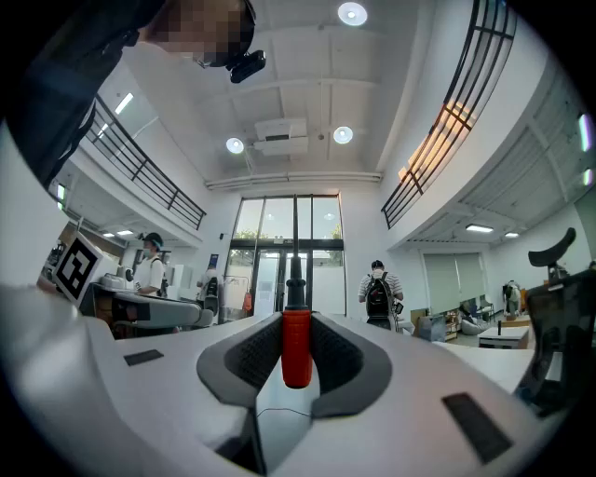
Is point (331, 130) less than 8 m out from the lens?
A. No
B. Yes
B

Is point (387, 159) less than 7 m out from the lens?
A. No
B. Yes
B

Is point (274, 195) less than 6.9 m out from the lens?
A. No
B. Yes
B

Is point (207, 161) less than 6.3 m out from the lens?
A. Yes
B. No
A

Is point (348, 302) less than 5.7 m out from the lens?
A. Yes
B. No
A

Is point (349, 306) less than 8 m out from the lens?
A. Yes
B. No
A

How far back from the lens is point (351, 215)?
A. 1.0 m
B. 4.1 m
C. 1.6 m
D. 2.5 m
B

